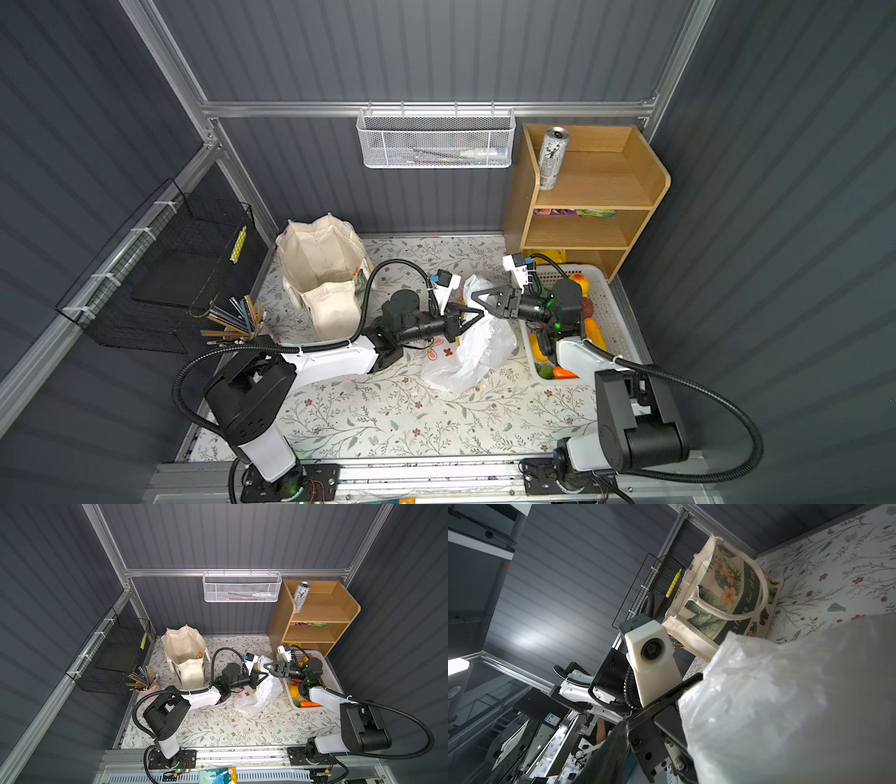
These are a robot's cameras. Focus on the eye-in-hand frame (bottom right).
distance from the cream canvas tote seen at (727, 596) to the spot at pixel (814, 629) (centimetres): 18.2
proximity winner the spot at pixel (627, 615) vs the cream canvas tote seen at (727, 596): cream canvas tote seen at (727, 596)
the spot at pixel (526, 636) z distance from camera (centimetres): 75.8
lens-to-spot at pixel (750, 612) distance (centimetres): 35.5
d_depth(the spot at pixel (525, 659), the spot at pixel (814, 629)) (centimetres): 46.1
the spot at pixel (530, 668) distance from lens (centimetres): 79.0
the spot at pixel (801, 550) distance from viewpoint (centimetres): 45.7
